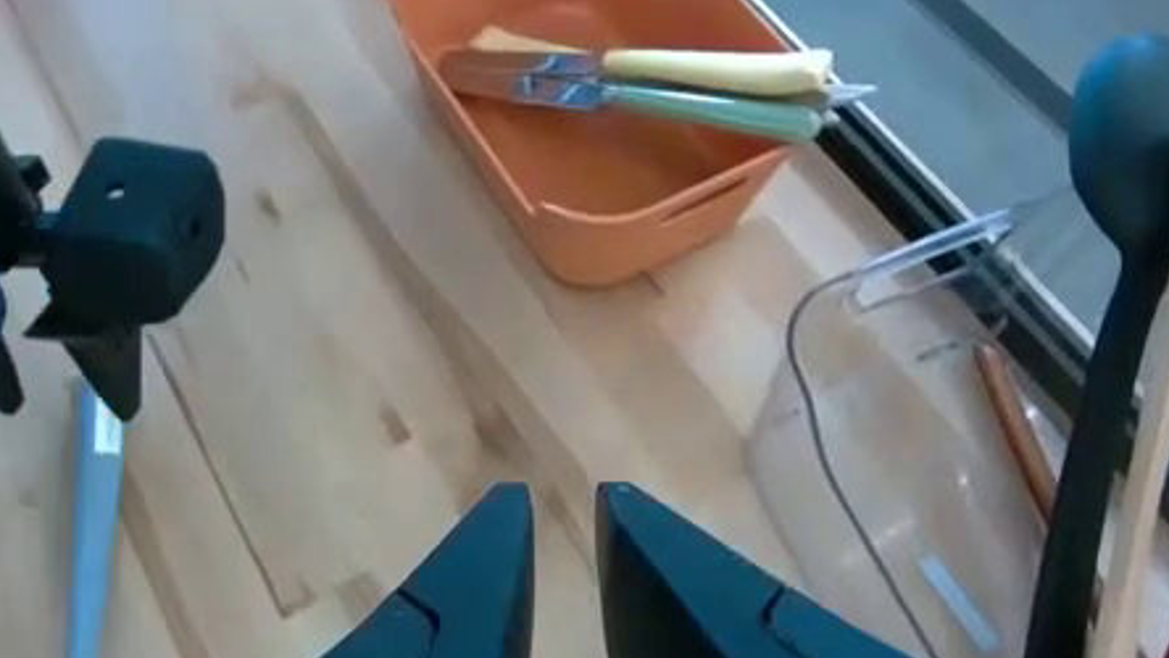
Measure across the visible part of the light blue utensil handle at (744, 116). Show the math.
Actual span ~ 9.8 cm
Edge pixels: (613, 100), (819, 126)
Span in the image = sqrt((819 - 613)**2 + (126 - 100)**2) = 208 px
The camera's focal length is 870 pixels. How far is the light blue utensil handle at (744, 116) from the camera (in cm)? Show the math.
Depth = focal length * actual span / span in the image = 870 * 9.8 / 208 = 41.0 cm
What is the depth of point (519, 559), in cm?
8.4
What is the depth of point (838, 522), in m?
0.383
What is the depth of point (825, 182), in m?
0.461
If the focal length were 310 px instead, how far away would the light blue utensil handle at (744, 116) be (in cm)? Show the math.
Depth = focal length * actual span / span in the image = 310 * 9.8 / 208 = 14.6 cm
